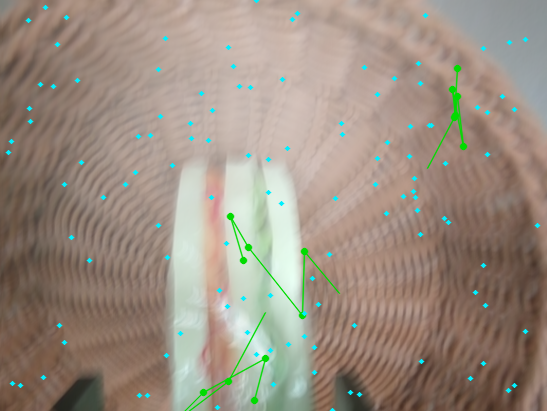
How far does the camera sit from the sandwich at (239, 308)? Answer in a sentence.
The distance from the camera to the sandwich at (239, 308) is 14.9 cm.

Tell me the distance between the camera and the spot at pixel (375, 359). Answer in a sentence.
The spot at pixel (375, 359) sits 21.9 cm from the camera.

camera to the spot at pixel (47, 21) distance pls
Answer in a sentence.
The image puts the spot at pixel (47, 21) at a depth of 15.2 cm.

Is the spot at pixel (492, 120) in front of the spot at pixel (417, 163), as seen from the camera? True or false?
true

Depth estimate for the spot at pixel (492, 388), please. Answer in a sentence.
The distance between the lens and the spot at pixel (492, 388) is 18.3 cm.

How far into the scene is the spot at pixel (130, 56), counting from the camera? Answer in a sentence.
The camera is separated from the spot at pixel (130, 56) by 17.7 cm.

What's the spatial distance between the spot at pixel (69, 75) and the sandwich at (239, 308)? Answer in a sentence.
The spot at pixel (69, 75) and the sandwich at (239, 308) are 12.1 cm apart.

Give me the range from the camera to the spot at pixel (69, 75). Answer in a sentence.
Looking through the camera, the spot at pixel (69, 75) is about 17.5 cm away.

